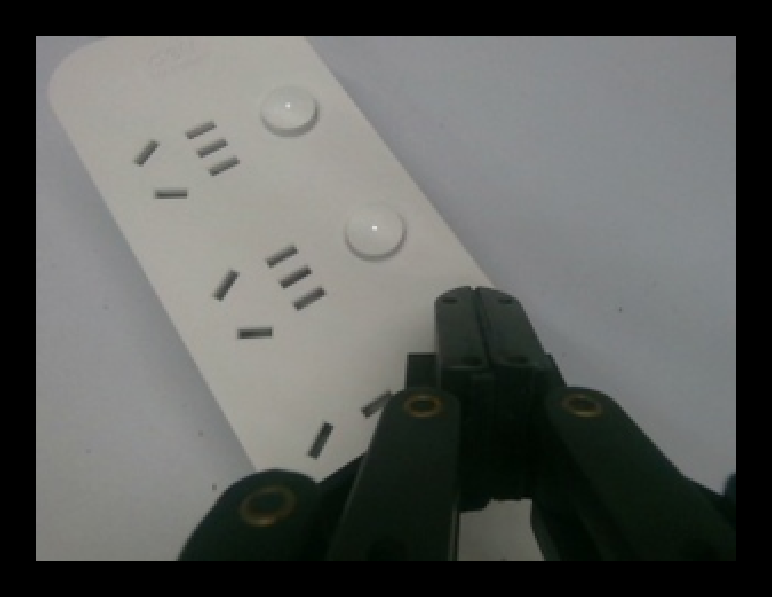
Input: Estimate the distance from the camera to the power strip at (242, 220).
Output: about 115 millimetres
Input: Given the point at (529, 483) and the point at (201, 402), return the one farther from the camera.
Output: the point at (201, 402)
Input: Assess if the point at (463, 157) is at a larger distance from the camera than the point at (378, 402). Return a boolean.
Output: true
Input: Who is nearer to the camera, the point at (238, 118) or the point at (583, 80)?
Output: the point at (238, 118)
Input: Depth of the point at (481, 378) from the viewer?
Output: about 71 millimetres
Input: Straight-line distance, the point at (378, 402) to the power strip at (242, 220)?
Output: about 54 millimetres
